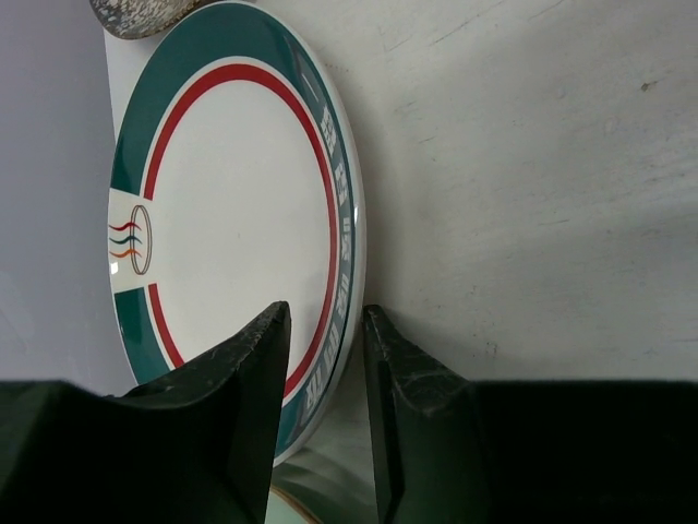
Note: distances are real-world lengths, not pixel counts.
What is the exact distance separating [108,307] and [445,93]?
293 mm

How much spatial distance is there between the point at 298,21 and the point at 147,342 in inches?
7.30

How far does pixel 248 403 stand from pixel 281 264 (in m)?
0.090

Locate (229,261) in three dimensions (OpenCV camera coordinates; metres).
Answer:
(-0.052, -0.002, 0.201)

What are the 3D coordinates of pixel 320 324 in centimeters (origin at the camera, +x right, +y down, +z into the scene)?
(-0.8, 2.1, 15.7)

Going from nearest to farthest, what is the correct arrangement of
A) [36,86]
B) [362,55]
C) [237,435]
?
[237,435] < [362,55] < [36,86]

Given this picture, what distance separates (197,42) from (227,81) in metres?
0.023

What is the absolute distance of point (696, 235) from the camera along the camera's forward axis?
0.300ft

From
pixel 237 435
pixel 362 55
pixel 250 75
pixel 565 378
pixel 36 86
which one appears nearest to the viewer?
pixel 237 435

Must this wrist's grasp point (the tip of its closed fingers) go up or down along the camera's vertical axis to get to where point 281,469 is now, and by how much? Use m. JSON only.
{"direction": "down", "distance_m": 0.074}

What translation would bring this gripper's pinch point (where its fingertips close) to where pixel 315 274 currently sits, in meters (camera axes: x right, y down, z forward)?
(-0.004, -0.014, 0.011)

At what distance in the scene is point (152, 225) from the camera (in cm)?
24.9

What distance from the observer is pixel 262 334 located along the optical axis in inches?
4.37

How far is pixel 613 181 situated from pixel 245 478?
0.352 ft

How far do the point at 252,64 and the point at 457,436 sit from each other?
0.562 feet

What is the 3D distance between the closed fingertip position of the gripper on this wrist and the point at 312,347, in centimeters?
1.8

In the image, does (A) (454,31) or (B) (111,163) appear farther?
(B) (111,163)

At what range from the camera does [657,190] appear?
96 millimetres

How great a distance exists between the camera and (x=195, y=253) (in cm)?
22.0

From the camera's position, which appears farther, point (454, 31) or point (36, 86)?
point (36, 86)

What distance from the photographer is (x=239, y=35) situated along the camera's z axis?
0.559 ft

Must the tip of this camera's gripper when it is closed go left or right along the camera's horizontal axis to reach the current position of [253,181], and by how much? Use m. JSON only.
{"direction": "left", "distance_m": 0.032}

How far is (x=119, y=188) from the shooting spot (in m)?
0.251

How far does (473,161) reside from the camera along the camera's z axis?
0.125 m

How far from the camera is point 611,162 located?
0.333ft

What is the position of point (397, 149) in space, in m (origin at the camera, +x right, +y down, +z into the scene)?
(0.019, -0.039, 0.142)

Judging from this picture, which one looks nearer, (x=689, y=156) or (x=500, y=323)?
(x=689, y=156)
